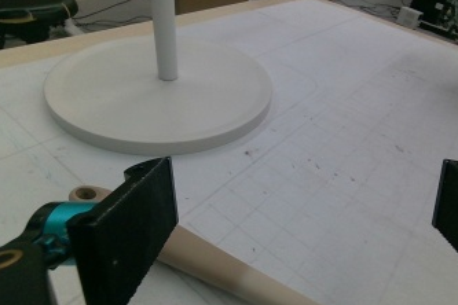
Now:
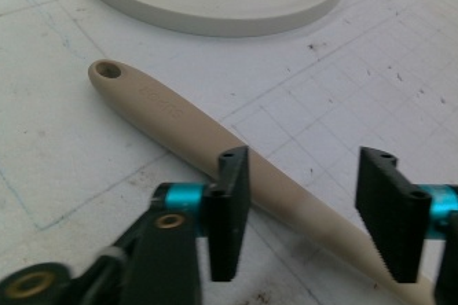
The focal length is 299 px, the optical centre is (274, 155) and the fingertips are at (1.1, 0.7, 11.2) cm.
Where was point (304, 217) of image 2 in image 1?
[248, 287]
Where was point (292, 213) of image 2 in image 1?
[237, 284]
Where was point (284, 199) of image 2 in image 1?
[231, 275]
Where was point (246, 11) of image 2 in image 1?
[193, 134]
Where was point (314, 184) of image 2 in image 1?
[256, 260]
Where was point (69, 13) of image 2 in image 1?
[51, 152]
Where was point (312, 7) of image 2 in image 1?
[244, 124]
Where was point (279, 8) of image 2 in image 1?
[219, 128]
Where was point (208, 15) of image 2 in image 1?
[163, 141]
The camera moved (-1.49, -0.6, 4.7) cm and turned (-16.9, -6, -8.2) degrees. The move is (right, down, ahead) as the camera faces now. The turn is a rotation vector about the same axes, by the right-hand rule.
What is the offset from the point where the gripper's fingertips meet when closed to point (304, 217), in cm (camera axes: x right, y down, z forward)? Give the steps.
Same point in image 1: (248, 287)
Lens distortion: small
Without the rotation = (248, 287) rotated by (16.9, 6, 8.2) degrees = (269, 189)
Shift in x = 269 - 304 = -35 px
Pixels from centre = 269 - 274 = -5 px
Depth = (focal length * move right - pixels from centre * move ahead) / shift = (299 * (-1.49) - (-5) * 4.7) / (-35) = (-445.51 - (-23.5)) / (-35) = -422.01 / (-35) = 12.1 cm
Right of the camera = (x - centre x) * depth / focal length = (304 - 274) * 12.1 / 299 = 1.2 cm
Down from the camera = (y - centre y) * depth / focal length = (217 - 155) * 12.1 / 299 = 2.5 cm
Offset = (right, down, depth) - fingertips = (1.2, 2.5, 12.1) - (1.1, 0.7, 11.2) = (0.1, 1.8, 0.9) cm
If I closed now, would that point be between the fingertips? no
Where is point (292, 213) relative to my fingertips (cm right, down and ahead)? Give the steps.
Same point in image 1: (237, 284)
Lens distortion: small
Without the rotation = (237, 284) rotated by (16.9, 6, 8.2) degrees = (260, 184)
Shift in x = 260 - 292 = -32 px
Pixels from centre = 260 - 274 = -14 px
Depth = (focal length * move right - pixels from centre * move ahead) / shift = (299 * (-1.49) - (-14) * 4.7) / (-32) = (-445.51 - (-65.8)) / (-32) = -379.71 / (-32) = 11.9 cm
Right of the camera = (x - centre x) * depth / focal length = (292 - 274) * 11.9 / 299 = 0.7 cm
Down from the camera = (y - centre y) * depth / focal length = (213 - 155) * 11.9 / 299 = 2.3 cm
Offset = (right, down, depth) - fingertips = (0.7, 2.3, 11.9) - (1.1, 0.7, 11.2) = (-0.4, 1.6, 0.7) cm
If I closed now, would that point be between the fingertips? maybe
